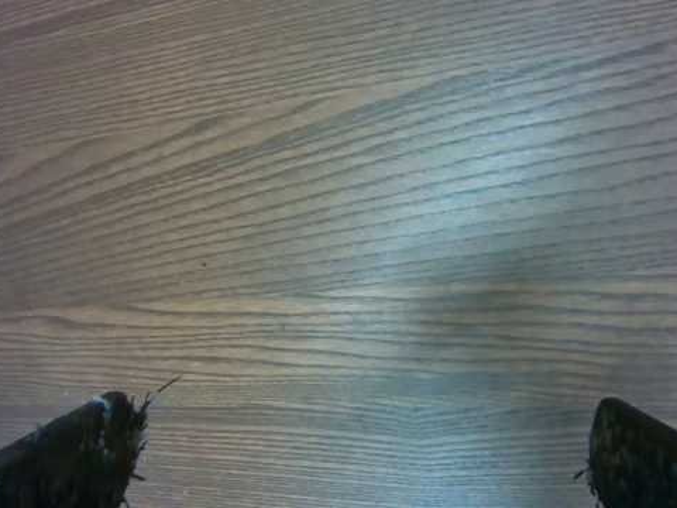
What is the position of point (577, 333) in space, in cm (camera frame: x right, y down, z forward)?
(13.1, 4.4, 24.1)

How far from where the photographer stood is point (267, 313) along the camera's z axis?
0.30 meters

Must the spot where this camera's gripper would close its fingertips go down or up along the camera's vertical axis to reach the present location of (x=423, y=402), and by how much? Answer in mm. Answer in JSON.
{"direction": "down", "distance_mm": 54}

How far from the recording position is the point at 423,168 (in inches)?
10.37

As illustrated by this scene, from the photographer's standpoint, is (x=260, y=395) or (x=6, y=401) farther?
(x=6, y=401)

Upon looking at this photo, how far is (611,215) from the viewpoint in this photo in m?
0.23

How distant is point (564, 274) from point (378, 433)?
145 mm

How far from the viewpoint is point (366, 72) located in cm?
27.2

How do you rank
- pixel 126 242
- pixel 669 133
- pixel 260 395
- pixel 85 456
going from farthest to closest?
pixel 126 242 → pixel 260 395 → pixel 669 133 → pixel 85 456

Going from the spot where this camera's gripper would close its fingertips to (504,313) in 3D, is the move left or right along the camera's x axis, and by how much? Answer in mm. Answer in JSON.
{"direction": "right", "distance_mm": 87}

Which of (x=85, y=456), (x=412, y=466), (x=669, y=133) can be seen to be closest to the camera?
(x=85, y=456)

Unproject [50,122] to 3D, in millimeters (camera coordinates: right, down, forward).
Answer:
(-209, -96, 346)

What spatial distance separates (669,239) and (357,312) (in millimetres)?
175

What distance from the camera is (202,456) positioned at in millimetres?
318

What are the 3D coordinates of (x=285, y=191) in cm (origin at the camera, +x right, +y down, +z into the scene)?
(-3.3, -3.9, 29.1)

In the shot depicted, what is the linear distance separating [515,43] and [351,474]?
0.894 feet

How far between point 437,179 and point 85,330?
10.74 inches

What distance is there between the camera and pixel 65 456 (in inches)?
2.89

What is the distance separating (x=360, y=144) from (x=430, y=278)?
90 mm

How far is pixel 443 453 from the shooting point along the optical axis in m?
0.27

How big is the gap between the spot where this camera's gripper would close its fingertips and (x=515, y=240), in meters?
0.18

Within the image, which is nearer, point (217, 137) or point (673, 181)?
point (673, 181)

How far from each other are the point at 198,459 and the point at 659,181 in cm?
33.1

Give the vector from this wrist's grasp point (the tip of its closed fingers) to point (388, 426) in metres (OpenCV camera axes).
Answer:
(0.024, 0.071, 0.182)

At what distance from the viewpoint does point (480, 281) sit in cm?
25.6

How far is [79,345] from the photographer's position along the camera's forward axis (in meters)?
0.35

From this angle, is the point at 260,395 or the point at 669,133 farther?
the point at 260,395
